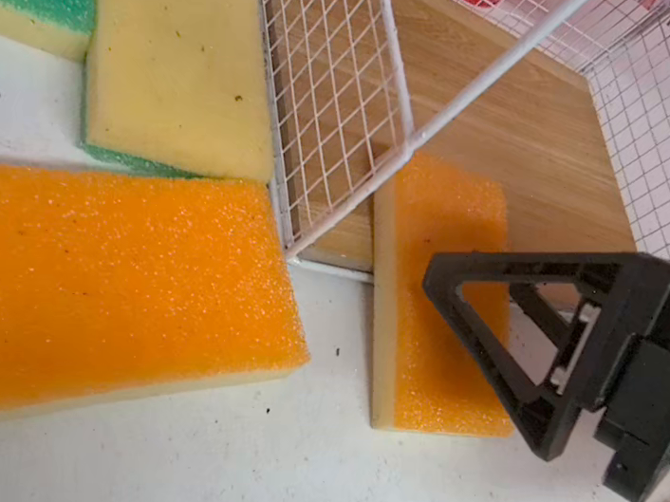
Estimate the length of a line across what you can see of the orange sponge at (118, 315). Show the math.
True size ≈ 7.0 cm
Opposite edges: (97, 172), (131, 396)
Apparent size = √((131 − 97)² + (396 − 172)²) = 227 px
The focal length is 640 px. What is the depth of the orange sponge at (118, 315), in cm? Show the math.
Distance = focal length × true size ÷ apparent size = 640 × 7.0 ÷ 227 = 19.7 cm
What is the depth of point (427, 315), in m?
0.272
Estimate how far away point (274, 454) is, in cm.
23.9
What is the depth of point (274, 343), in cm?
23.1
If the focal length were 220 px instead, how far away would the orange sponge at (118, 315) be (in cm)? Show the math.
Distance = focal length × true size ÷ apparent size = 220 × 7.0 ÷ 227 = 6.8 cm
